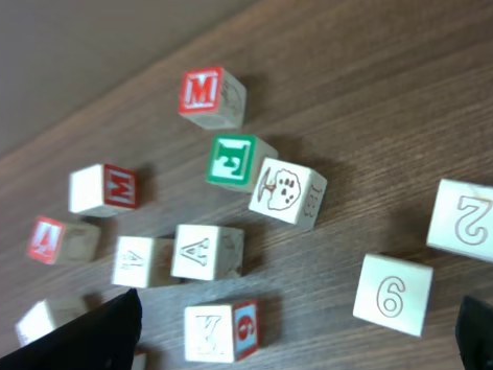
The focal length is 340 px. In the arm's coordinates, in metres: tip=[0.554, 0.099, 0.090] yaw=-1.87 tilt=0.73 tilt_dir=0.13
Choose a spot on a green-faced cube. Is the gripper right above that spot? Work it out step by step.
Green-faced cube: at (240, 152)
Spot straight below the gripper: (350, 293)
Error right in the image ≈ -0.063 m
Error up in the image ≈ 0.076 m
Image right, in the arm's axes = (cos(yaw), sin(yaw)) = (cos(-1.87), sin(-1.87)) = (-0.295, -0.956)
Image up, in the arm's axes = (-sin(yaw), cos(yaw)) = (0.956, -0.295)
Move = error right × image right + error up × image up = -0.063 × (-0.295, -0.956) + 0.076 × (0.956, -0.295) = (0.091, 0.038) m
Goal = tip + move = (0.554, 0.099) + (0.091, 0.038) = (0.645, 0.137) m
Length of the move = √(0.091² + 0.038²) = 0.099 m
Lined up (within 0.02 m)? 0.099 ≥ 0.02, so no
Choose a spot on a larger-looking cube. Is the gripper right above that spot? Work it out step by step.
Larger-looking cube: at (221, 324)
Spot straight below the gripper: (350, 293)
Error right in the image ≈ -0.069 m
Error up in the image ≈ -0.019 m
Image right, in the arm's axes = (cos(yaw), sin(yaw)) = (cos(-1.87), sin(-1.87)) = (-0.295, -0.956)
Image up, in the arm's axes = (-sin(yaw), cos(yaw)) = (0.956, -0.295)
Move = error right × image right + error up × image up = -0.069 × (-0.295, -0.956) + (-0.019) × (0.956, -0.295) = (0.002, 0.072) m
Goal = tip + move = (0.554, 0.099) + (0.002, 0.072) = (0.556, 0.171) m
Length of the move = √(0.002² + 0.072²) = 0.072 m
Lined up (within 0.02 m)? 0.072 ≥ 0.02, so no
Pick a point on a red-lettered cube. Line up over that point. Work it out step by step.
Red-lettered cube: at (103, 184)
Spot straight below the gripper: (350, 293)
Error right in the image ≈ -0.174 m
Error up in the image ≈ 0.065 m
Image right, in the arm's axes = (cos(yaw), sin(yaw)) = (cos(-1.87), sin(-1.87)) = (-0.295, -0.956)
Image up, in the arm's axes = (-sin(yaw), cos(yaw)) = (0.956, -0.295)
Move = error right × image right + error up × image up = -0.174 × (-0.295, -0.956) + 0.065 × (0.956, -0.295) = (0.113, 0.147) m
Goal = tip + move = (0.554, 0.099) + (0.113, 0.147) = (0.667, 0.246) m
Length of the move = √(0.113² + 0.147²) = 0.185 m
Lined up before the move (within 0.02 m)? 0.185 ≥ 0.02, so no
